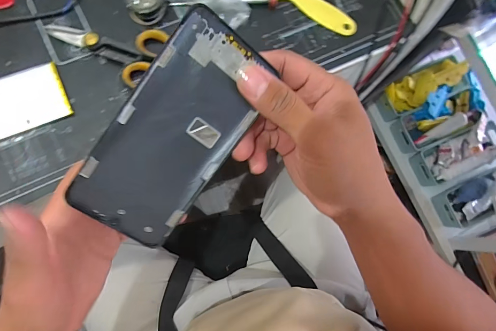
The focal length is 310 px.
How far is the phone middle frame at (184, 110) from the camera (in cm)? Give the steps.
Endpoints: (238, 35), (106, 225)
Real size ≈ 15.4 cm
Apparent size = √((238 - 106)² + (225 - 35)²) = 231 px
Depth = focal length × real size / apparent size = 310 × 15.4 / 231 = 20.7 cm
